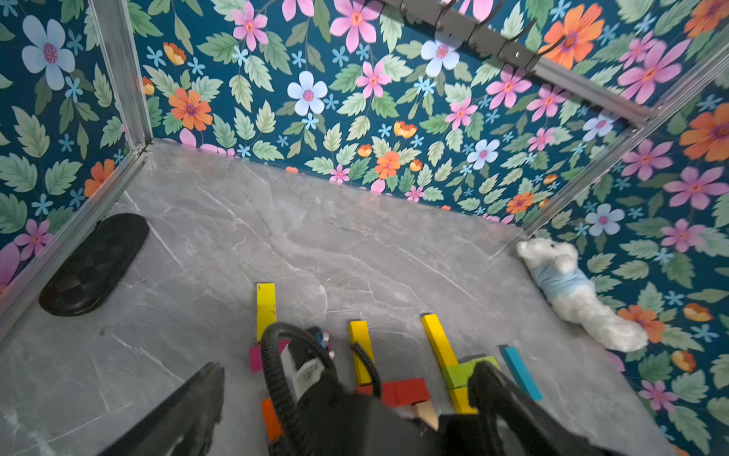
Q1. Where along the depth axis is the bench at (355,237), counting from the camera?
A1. around 58.6 centimeters

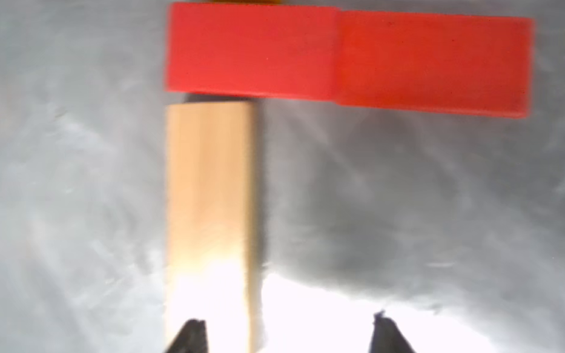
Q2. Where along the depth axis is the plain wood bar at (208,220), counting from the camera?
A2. around 14.3 centimeters

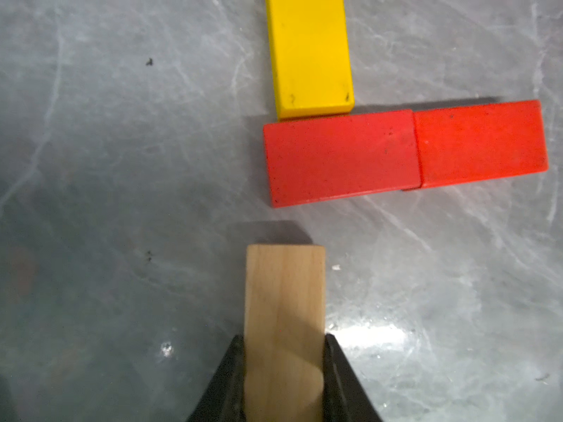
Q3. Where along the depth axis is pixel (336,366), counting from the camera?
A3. around 7.6 centimeters

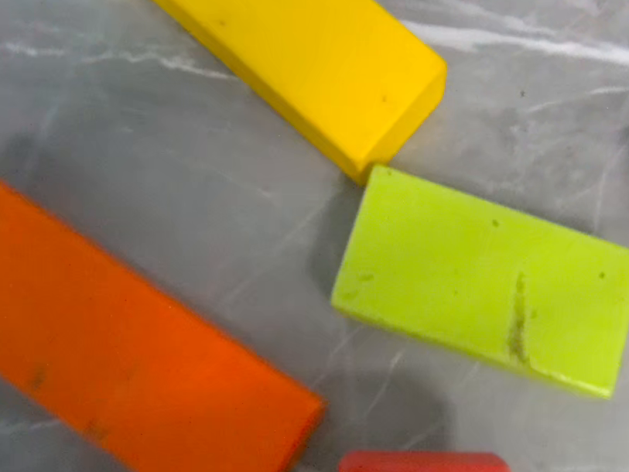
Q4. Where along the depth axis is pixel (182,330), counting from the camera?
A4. around 11.3 centimeters

